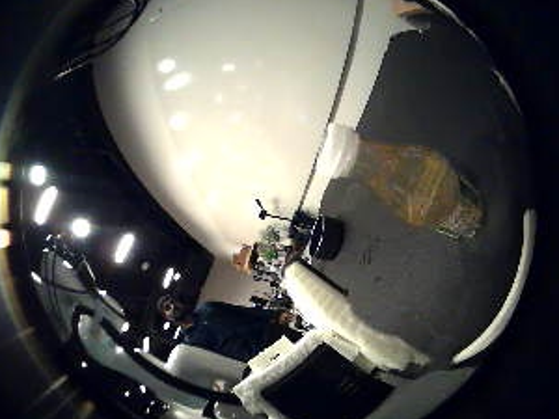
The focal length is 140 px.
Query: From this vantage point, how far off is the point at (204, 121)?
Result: Around 86.3 cm.
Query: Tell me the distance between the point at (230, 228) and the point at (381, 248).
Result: Best guess: 229.0 cm.
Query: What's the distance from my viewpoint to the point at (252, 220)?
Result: Approximately 185.9 cm.
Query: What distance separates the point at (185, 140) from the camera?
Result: Close to 104.6 cm.
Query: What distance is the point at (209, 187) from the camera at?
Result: Roughly 152.9 cm.
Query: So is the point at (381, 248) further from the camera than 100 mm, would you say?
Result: Yes
